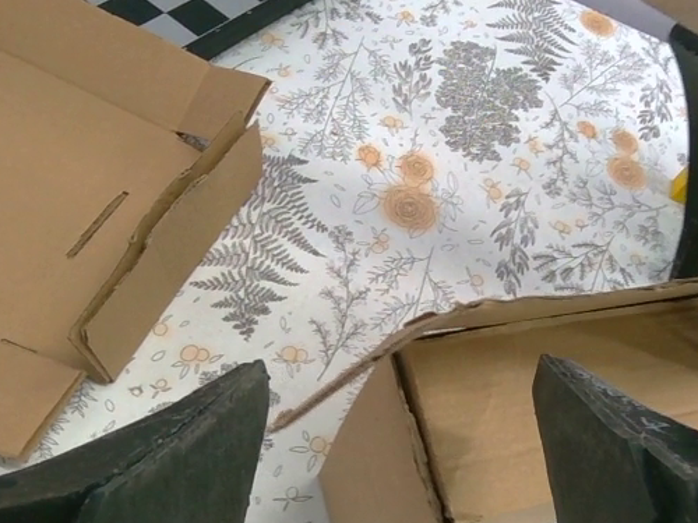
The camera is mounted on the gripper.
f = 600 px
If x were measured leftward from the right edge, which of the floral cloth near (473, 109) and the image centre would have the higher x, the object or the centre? the centre
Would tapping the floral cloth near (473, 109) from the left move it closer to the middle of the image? no
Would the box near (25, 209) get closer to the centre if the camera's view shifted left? yes
